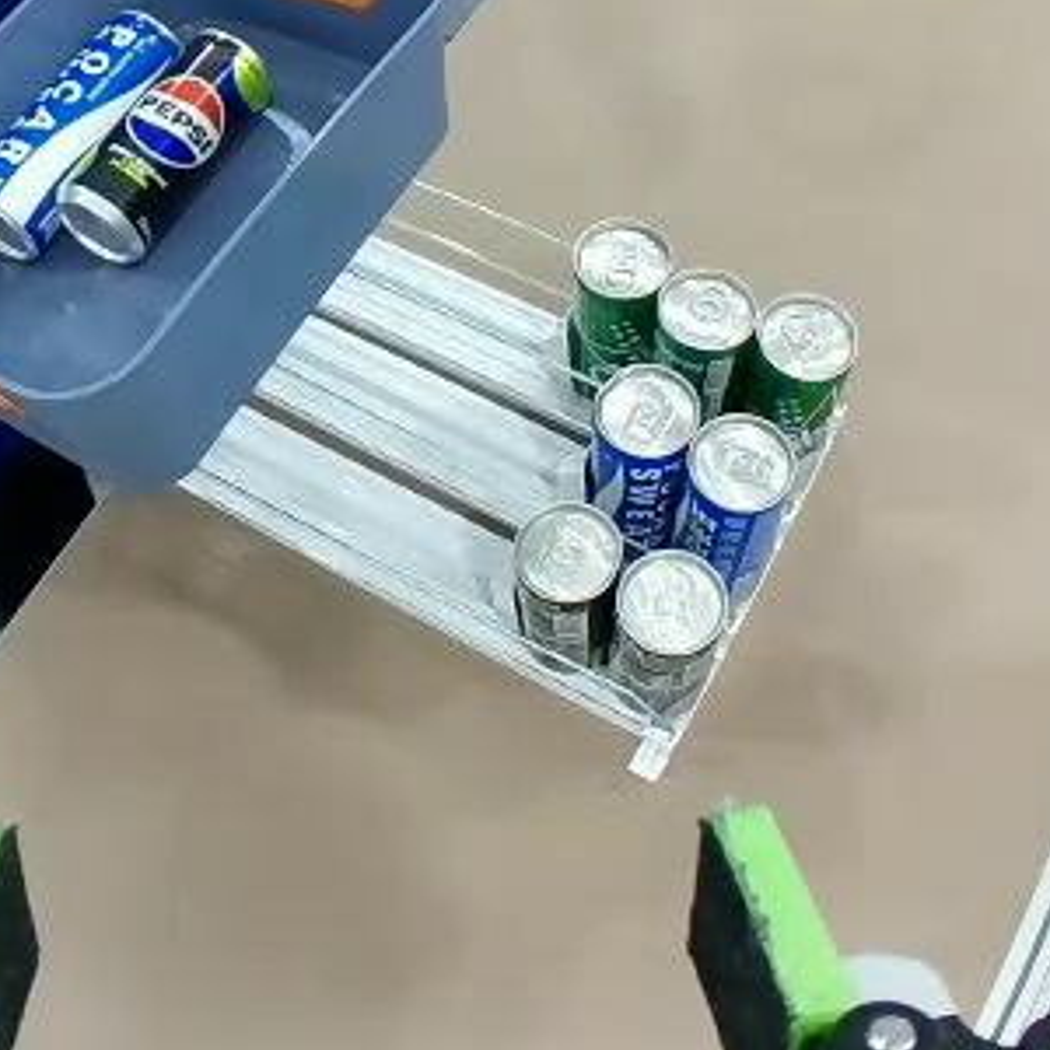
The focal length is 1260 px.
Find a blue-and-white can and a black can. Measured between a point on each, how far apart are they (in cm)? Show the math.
Blue-and-white can: pixel (736, 463), depth ≈ 57.6 cm
Black can: pixel (145, 173), depth ≈ 55.6 cm
Gap in the image plane ≈ 30.4 cm
Depth gap = 57.6 - 55.6 = 2.0 cm
Straight-line distance = √(gap in the image plane² + depth gap²) = √(30.4² + 2.0²) = 30.5 cm
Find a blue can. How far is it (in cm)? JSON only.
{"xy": [5, 201], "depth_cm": 56.0}
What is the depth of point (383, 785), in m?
0.674
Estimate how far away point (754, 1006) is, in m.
0.113
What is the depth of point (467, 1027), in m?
0.607
